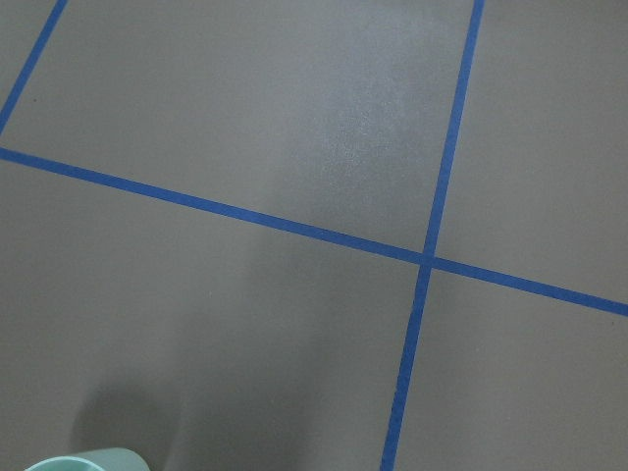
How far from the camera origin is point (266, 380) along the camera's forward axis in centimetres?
35.8

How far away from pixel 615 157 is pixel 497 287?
0.564ft

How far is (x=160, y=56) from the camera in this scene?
433 millimetres

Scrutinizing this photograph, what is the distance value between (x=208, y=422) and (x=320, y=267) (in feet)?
0.492

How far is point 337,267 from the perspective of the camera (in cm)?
38.3

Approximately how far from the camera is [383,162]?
1.342 feet

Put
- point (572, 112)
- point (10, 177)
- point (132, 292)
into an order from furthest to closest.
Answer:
1. point (572, 112)
2. point (10, 177)
3. point (132, 292)

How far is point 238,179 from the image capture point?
402 mm

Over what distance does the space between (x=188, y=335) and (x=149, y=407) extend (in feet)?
0.201

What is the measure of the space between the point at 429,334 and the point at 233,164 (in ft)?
0.733

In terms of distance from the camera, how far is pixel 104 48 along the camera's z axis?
43.4cm

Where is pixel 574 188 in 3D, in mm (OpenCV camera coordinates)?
(234, -40, 406)

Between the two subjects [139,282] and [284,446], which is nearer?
[284,446]

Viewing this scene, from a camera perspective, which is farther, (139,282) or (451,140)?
(451,140)

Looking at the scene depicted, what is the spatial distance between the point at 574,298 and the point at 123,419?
37.9 centimetres

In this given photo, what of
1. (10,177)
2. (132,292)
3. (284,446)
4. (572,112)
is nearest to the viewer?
(284,446)

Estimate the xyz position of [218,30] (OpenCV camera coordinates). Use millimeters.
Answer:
(-94, -199, 442)

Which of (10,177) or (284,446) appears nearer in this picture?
(284,446)

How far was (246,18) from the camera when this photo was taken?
1.466ft

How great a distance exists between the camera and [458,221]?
0.396 metres

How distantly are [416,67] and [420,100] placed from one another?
0.036 meters

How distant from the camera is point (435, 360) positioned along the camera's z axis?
365 mm

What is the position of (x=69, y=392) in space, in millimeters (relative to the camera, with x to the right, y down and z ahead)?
(-191, 124, 352)
